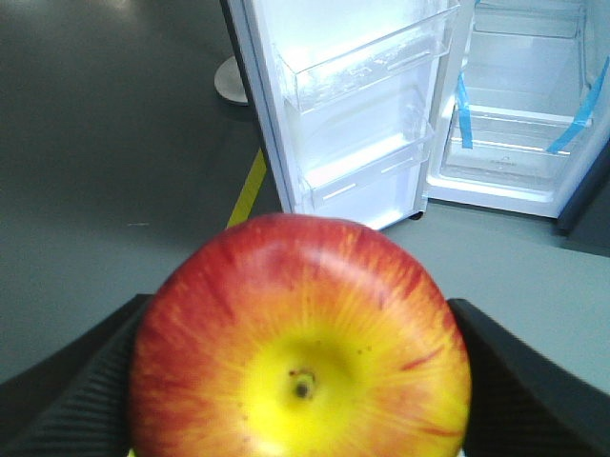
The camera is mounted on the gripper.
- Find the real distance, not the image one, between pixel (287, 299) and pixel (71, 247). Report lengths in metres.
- Somewhere around 1.53 m.
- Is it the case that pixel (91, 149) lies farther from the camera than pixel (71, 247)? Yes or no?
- yes
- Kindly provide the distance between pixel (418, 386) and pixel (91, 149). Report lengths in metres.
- Just about 1.77 m.
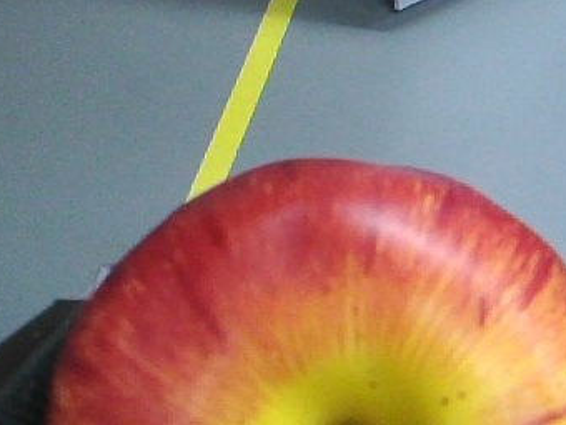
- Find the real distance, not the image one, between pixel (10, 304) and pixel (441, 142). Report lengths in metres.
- Somewhere around 0.75 m.
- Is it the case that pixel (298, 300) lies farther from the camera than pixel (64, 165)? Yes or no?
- no
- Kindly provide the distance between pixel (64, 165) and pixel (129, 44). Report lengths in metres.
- Just about 0.28 m.
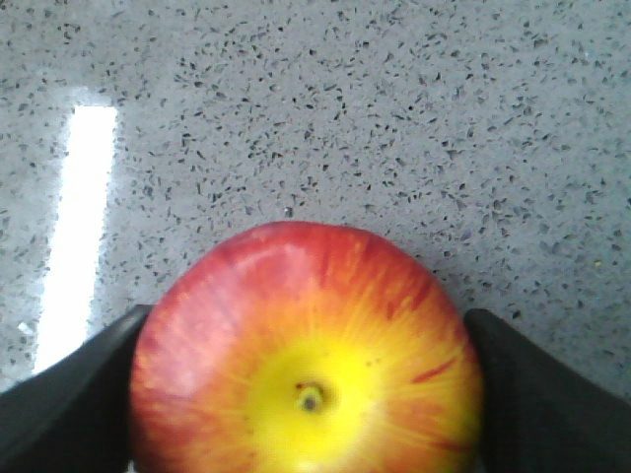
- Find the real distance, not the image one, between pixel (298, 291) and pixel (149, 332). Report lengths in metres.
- Somewhere around 0.03 m.
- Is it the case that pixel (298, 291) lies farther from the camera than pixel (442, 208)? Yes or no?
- no
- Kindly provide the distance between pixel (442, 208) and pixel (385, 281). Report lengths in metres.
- Just about 0.07 m.
